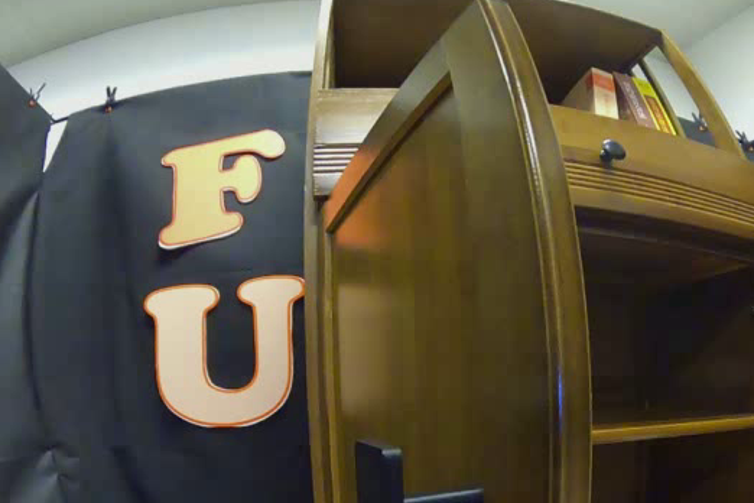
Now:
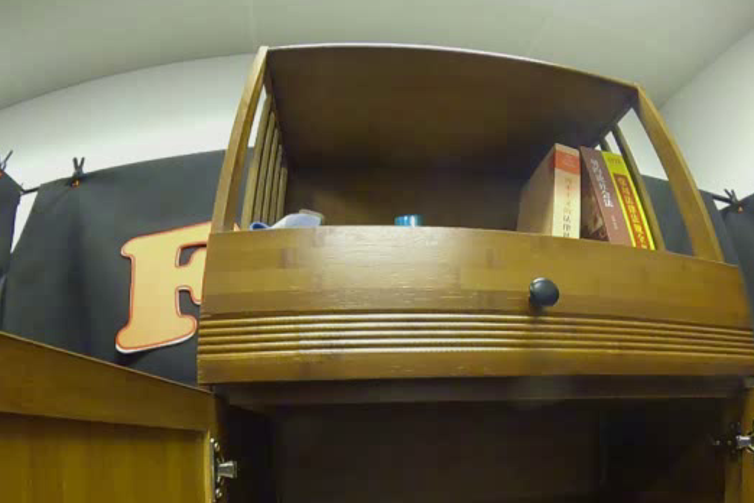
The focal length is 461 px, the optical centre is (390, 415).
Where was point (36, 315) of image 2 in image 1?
[71, 224]
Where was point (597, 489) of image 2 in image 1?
[640, 375]
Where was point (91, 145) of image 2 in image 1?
[122, 78]
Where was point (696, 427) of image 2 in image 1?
[734, 300]
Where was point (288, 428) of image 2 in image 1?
hidden
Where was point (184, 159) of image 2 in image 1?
[221, 83]
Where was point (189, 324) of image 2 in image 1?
[236, 220]
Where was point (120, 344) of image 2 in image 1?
[163, 242]
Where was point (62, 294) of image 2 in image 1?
[97, 205]
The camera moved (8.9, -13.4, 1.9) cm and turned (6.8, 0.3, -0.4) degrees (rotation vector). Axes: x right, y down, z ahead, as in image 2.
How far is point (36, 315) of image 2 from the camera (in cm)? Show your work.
Same point in image 1: (71, 224)
Lens distortion: too large to triangulate
Depth ≈ 78.3 cm
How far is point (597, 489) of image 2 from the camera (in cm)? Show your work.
Same point in image 1: (640, 375)
Lens distortion: too large to triangulate
Depth ≈ 72.7 cm
